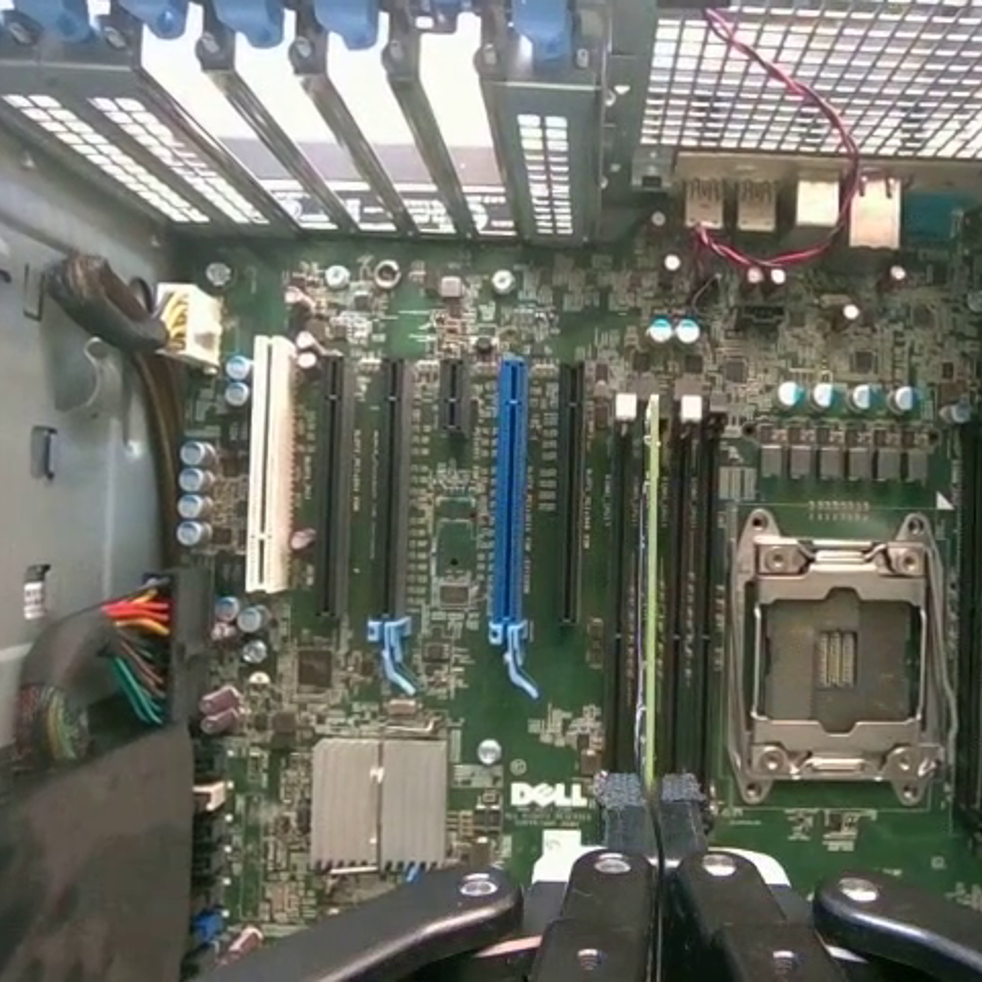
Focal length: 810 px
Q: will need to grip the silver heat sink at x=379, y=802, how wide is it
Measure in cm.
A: roughly 4.5 centimetres
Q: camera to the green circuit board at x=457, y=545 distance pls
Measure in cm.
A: roughly 28.5 centimetres
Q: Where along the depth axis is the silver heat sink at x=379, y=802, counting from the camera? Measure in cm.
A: roughly 27.6 centimetres
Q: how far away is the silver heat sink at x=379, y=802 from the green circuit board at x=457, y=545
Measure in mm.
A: roughly 93 millimetres
